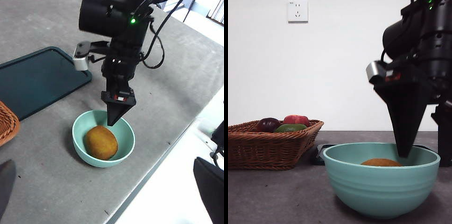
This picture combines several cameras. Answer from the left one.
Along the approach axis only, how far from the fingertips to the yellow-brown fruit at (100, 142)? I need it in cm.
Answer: 28.9 cm from the fingertips.
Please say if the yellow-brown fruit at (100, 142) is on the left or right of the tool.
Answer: The answer is left.
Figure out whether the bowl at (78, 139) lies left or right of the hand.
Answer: I'd say left.
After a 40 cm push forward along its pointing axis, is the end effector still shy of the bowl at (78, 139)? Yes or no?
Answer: no
